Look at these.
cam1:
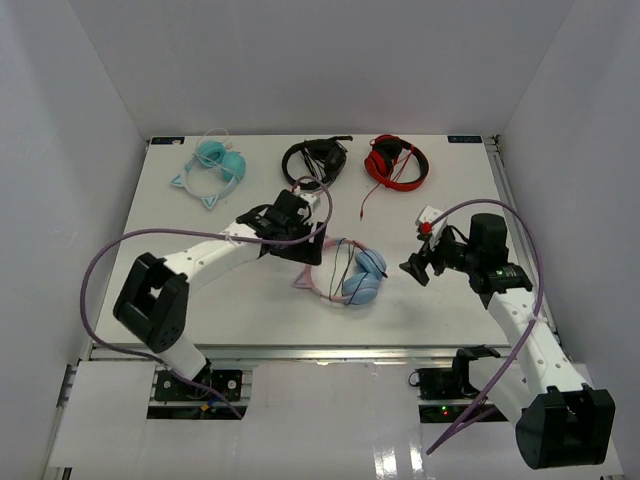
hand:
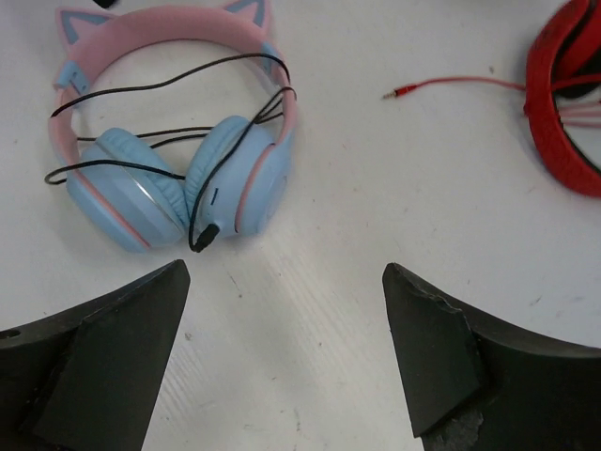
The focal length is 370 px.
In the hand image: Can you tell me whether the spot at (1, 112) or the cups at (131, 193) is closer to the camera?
The cups at (131, 193)
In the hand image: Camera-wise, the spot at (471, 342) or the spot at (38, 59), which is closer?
The spot at (471, 342)
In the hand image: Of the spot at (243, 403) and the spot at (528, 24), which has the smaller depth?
The spot at (243, 403)
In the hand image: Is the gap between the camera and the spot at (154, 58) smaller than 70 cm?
Yes
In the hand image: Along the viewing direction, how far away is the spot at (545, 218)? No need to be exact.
34 cm
